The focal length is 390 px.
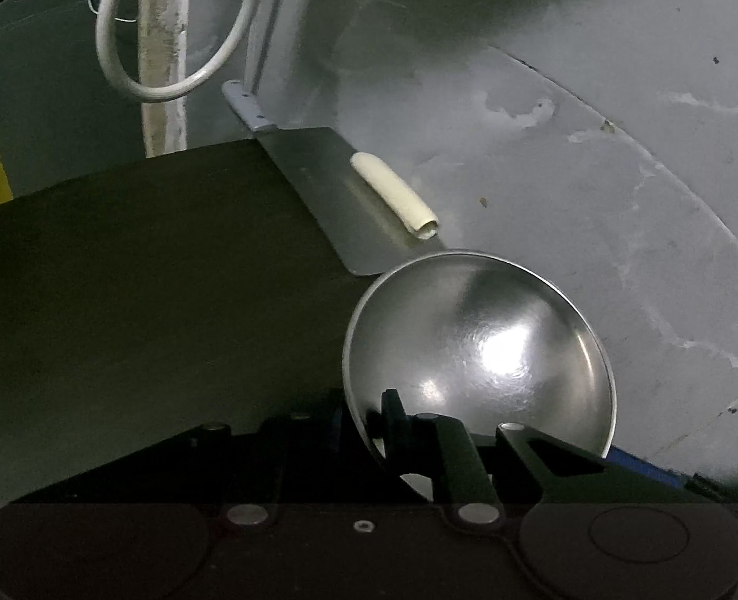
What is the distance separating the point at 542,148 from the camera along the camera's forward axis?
0.191 meters

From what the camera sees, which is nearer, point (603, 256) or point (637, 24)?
point (637, 24)

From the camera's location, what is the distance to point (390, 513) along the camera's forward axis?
0.060 m

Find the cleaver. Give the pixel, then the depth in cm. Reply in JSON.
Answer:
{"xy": [338, 201], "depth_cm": 27.7}

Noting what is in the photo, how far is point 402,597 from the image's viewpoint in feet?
0.134

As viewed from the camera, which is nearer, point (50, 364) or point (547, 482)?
point (547, 482)

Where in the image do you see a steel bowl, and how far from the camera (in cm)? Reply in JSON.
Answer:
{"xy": [476, 343], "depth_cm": 18.6}

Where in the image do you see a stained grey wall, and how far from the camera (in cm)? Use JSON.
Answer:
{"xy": [597, 153], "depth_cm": 16.5}

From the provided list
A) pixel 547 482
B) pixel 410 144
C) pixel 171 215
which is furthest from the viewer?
pixel 410 144

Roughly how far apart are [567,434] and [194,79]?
0.482 m

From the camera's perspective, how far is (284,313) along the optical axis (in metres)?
0.212

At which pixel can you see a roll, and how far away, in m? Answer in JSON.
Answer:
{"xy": [394, 194], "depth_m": 0.279}

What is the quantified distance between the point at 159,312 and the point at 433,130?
209mm

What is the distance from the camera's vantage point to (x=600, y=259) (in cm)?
18.4

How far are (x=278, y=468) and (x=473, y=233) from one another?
0.216 m

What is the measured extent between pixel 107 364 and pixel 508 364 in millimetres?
200

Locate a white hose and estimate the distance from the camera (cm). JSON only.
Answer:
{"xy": [170, 90], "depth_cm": 36.0}

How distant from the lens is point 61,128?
0.619 meters

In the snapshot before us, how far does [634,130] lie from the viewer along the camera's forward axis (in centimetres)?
14.3

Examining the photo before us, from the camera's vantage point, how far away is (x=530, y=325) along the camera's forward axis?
18.9cm

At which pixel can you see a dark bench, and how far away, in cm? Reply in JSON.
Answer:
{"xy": [138, 280], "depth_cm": 20.0}

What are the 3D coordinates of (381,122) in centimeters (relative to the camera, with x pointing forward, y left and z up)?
(29.2, -1.0, 14.2)

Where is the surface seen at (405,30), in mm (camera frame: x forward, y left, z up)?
(235, -27, 194)
